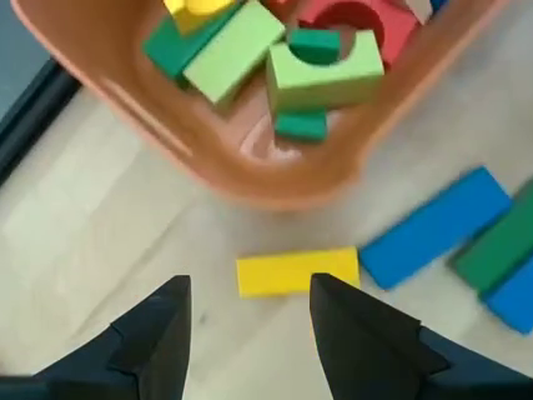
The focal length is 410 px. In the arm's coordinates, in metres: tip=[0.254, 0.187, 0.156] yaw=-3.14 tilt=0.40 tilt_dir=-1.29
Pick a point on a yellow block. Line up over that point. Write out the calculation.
Yellow block: at (296, 271)
Where the gripper would land: (256, 266)
Offset right in the picture: about 0.025 m
Offset up in the picture: about -0.003 m
Picture right, in the arm's axes = (cos(yaw), sin(yaw)) = (cos(-3.14), sin(-3.14)) = (-1.000, -0.002)
Picture up, in the arm's axes = (-sin(yaw), cos(yaw)) = (0.002, -1.000)
Move = offset right * picture right + offset up * picture up = 0.025 * (-1.000, -0.002) + (-0.003) * (0.002, -1.000) = (-0.025, 0.003) m
Goal = tip + move = (0.254, 0.187) + (-0.025, 0.003) = (0.229, 0.190) m
Distance to move = sqrt((-0.025)^2 + 0.003^2) = 0.025 m
Lined up already (within 0.02 m)? 0.025 >= 0.02, so no
